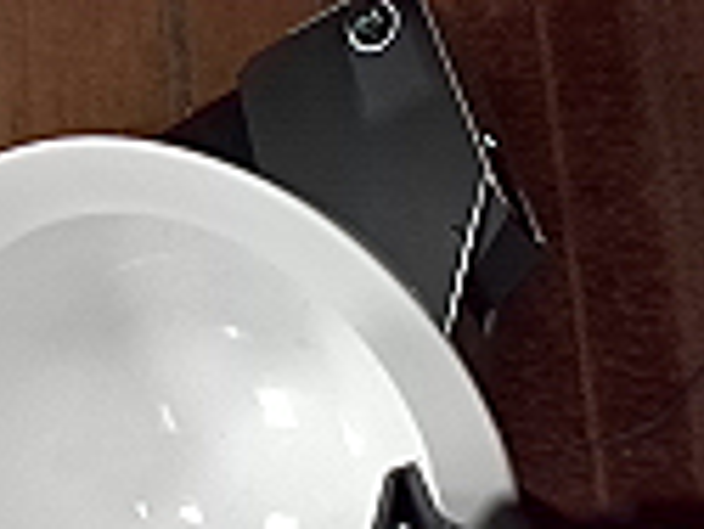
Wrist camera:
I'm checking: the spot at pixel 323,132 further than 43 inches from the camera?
No.

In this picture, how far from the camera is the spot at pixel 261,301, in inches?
About 6.3 inches.

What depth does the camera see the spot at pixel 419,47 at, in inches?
About 19.0 inches.

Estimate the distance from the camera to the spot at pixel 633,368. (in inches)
About 26.6 inches.

